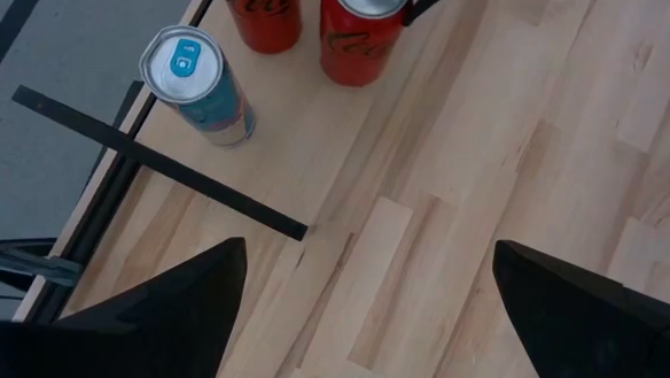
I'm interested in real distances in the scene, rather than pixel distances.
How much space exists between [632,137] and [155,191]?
21.83 inches

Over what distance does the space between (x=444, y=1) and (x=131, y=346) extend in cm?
48.6

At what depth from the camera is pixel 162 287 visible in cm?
7.0

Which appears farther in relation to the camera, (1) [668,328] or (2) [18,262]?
(2) [18,262]

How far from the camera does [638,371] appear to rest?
0.202 feet

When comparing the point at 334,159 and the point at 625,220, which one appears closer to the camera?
the point at 334,159

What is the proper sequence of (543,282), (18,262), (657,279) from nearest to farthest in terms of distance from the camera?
(543,282) < (18,262) < (657,279)

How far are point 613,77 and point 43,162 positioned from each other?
5.048 feet

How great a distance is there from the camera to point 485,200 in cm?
41.6

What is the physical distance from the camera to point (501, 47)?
436mm

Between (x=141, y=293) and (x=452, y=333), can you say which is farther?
(x=452, y=333)

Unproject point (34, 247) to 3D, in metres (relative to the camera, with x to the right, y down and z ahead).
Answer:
(-0.315, 0.062, 0.395)

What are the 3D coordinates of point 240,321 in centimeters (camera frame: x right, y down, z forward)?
(-10.1, 14.1, 39.7)

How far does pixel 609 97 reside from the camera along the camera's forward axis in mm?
433

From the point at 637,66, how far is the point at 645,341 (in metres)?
0.522

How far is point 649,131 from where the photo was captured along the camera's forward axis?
429 mm

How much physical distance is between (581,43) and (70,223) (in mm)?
613

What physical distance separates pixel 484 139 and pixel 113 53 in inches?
52.73

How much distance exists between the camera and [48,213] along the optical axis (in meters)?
1.234

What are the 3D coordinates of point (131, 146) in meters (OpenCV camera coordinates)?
(-0.126, -0.026, 0.234)

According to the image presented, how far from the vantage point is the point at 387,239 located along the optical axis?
40.9 cm

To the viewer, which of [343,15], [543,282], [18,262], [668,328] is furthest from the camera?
[18,262]

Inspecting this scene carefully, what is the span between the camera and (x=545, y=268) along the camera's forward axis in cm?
8.5
